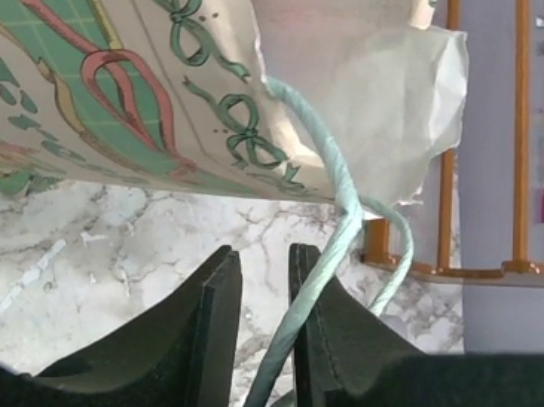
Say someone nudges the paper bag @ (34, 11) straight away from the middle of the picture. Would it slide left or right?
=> left
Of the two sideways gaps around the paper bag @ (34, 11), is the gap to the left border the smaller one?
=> yes
